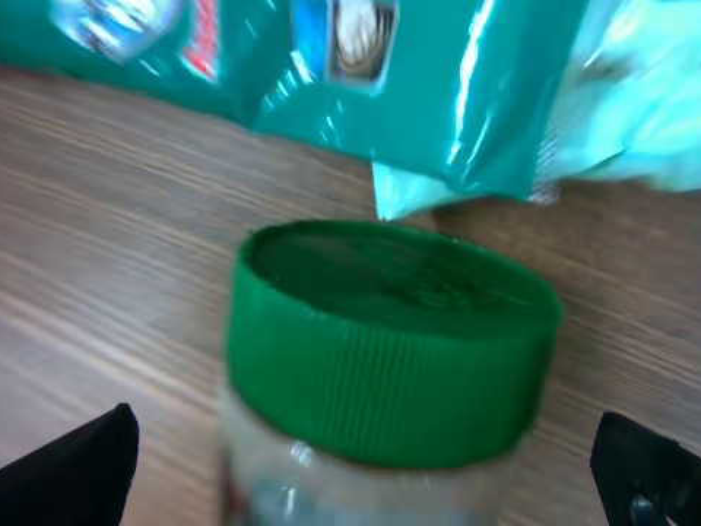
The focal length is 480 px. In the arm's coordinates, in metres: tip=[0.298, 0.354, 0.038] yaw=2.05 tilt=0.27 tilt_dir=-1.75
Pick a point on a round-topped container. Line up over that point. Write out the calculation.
Round-topped container: pixel (393, 323)
Going straight down, the gripper lands at: (363, 435)
Error right in the image ≈ 0.007 m
Error up in the image ≈ 0.031 m
Image right, in the arm's axes = (cos(yaw), sin(yaw)) = (cos(2.05), sin(2.05)) = (-0.461, 0.887)
Image up, in the arm's axes = (-sin(yaw), cos(yaw)) = (-0.887, -0.461)
Move = error right × image right + error up × image up = 0.007 × (-0.461, 0.887) + 0.031 × (-0.887, -0.461) = (-0.031, -0.008) m
Target = tip + move = (0.298, 0.354) + (-0.031, -0.008) = (0.267, 0.346) m
Distance to move = √((-0.031)² + (-0.008)²) = 0.032 m
Lined up to begin with (within 0.02 m)? 0.032 ≥ 0.02, so no
